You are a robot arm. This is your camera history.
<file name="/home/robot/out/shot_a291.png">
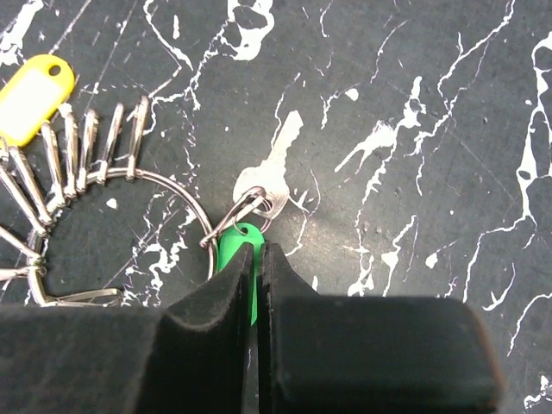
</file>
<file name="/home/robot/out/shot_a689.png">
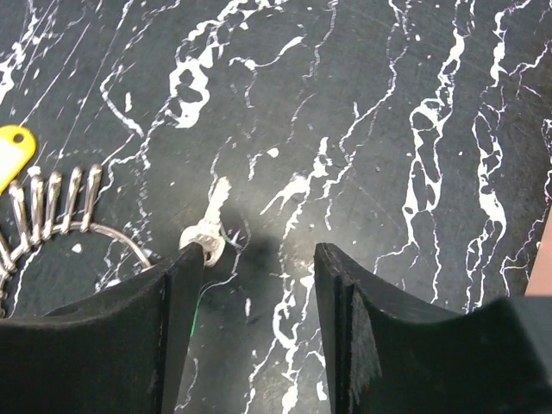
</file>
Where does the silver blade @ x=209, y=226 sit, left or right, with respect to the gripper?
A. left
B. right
A.
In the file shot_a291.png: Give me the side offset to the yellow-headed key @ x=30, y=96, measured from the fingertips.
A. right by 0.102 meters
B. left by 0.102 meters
B.
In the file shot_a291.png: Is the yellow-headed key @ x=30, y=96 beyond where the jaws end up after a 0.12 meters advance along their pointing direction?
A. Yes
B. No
B.
